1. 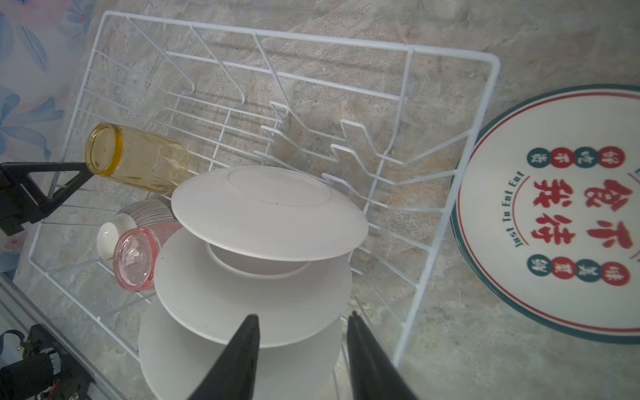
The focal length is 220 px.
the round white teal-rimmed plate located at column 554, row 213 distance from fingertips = 26cm
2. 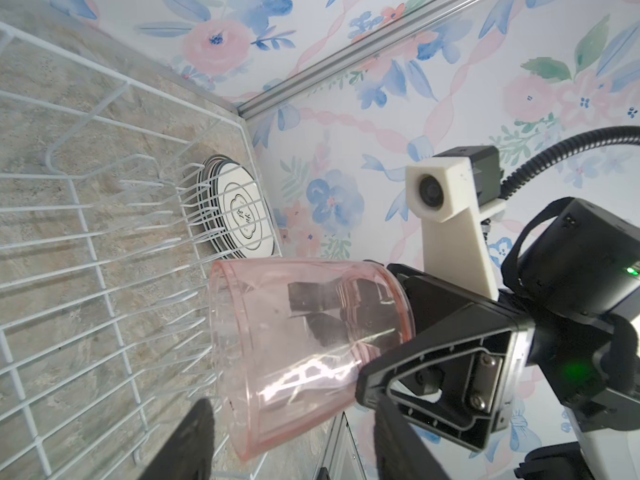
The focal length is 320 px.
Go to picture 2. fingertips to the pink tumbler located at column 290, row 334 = 4cm
